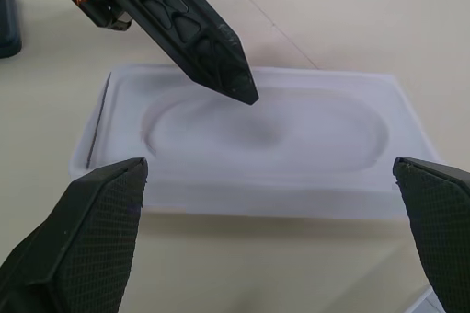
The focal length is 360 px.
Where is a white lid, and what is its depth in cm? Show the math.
Pixel: (311, 152)
Endpoints: (83, 135), (432, 148)
Size in the image = sqrt((432 - 83)^2 + (148 - 135)^2) = 349 px
True size: about 16.5 cm
Distance = focal length * true size / size in the image = 360 * 16.5 / 349 = 17.0 cm
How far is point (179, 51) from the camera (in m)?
0.167
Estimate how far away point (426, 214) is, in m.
0.085
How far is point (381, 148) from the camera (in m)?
0.174
